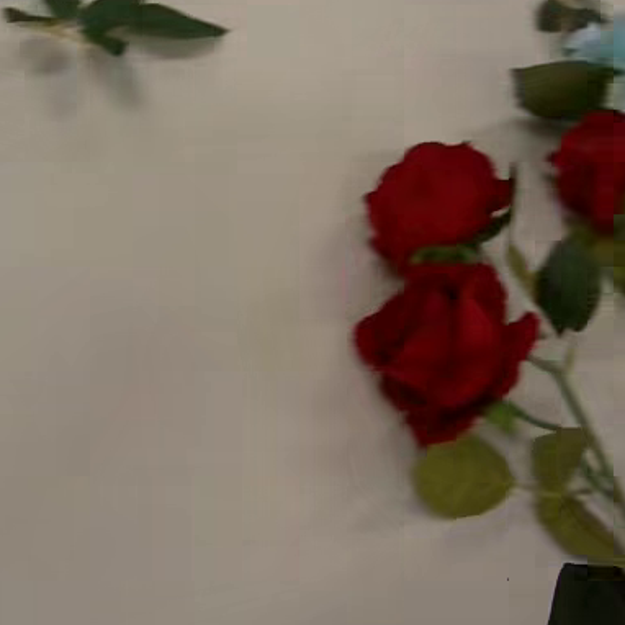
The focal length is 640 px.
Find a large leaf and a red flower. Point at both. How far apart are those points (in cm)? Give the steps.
Large leaf: at (468, 475), depth: about 33.0 cm
Red flower: at (449, 344), depth: about 31.2 cm
Difference across the image: about 7.2 cm
Depth difference = 33.0 - 31.2 = 1.8 cm
Distance = sqrt(difference across the image^2 + depth difference^2) = sqrt(7.2^2 + 1.8^2) = 7.4 cm
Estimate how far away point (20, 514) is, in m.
0.275
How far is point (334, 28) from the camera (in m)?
0.506
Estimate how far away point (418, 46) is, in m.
0.526
